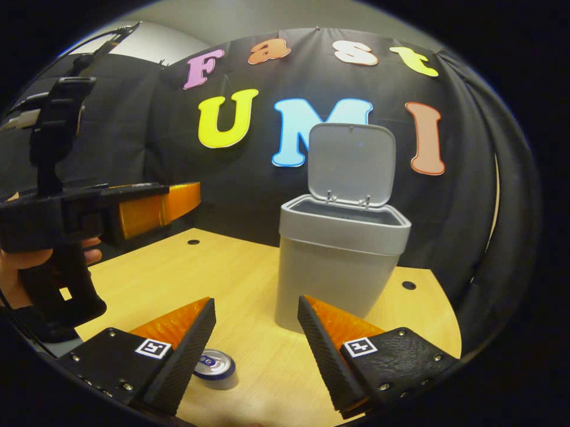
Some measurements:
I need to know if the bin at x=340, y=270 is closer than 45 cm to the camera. yes
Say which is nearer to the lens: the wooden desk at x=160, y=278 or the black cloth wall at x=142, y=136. the wooden desk
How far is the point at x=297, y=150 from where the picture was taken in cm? approximately 60.2 cm
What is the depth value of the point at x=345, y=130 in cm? approximately 36.0 cm
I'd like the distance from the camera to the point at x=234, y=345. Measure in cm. approximately 25.6 cm
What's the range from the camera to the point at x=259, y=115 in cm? approximately 62.7 cm
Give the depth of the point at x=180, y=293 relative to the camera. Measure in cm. approximately 38.8 cm
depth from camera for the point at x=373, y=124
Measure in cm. approximately 51.5 cm
